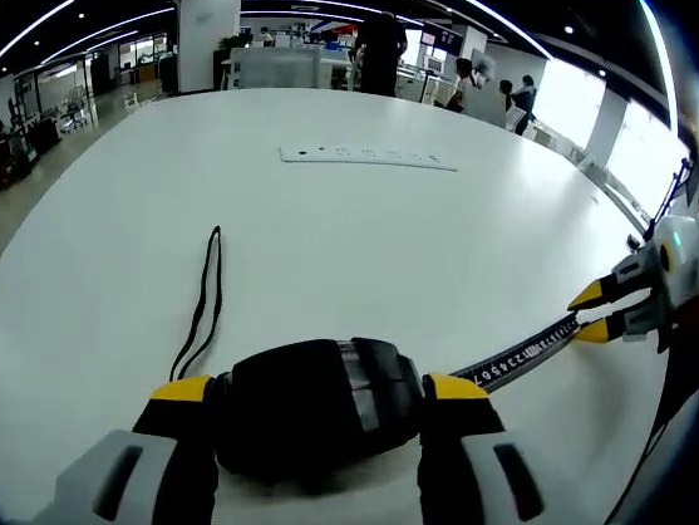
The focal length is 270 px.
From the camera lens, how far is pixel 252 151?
1.113 ft

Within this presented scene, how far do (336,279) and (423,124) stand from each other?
598mm

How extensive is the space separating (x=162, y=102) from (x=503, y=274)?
0.97 m

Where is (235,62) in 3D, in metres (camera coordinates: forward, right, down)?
(1.984, -1.138, -2.090)

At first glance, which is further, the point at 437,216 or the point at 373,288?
the point at 437,216

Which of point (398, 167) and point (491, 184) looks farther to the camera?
point (491, 184)

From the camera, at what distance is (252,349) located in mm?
152

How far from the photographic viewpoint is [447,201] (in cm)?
32.9

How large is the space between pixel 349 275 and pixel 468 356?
11.2 cm

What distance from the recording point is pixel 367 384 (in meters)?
0.07

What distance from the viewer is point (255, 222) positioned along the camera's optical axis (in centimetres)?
23.3

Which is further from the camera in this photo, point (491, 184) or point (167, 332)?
point (491, 184)

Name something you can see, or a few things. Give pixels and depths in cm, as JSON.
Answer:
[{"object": "tape measure", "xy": [305, 427], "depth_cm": 6.0}]

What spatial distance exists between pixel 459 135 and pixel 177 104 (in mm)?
810

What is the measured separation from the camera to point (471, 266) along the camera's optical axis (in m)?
0.24

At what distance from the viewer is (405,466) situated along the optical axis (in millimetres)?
116

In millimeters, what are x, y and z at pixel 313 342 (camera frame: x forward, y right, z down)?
(78, -11, 24)

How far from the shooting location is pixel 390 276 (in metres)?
0.22
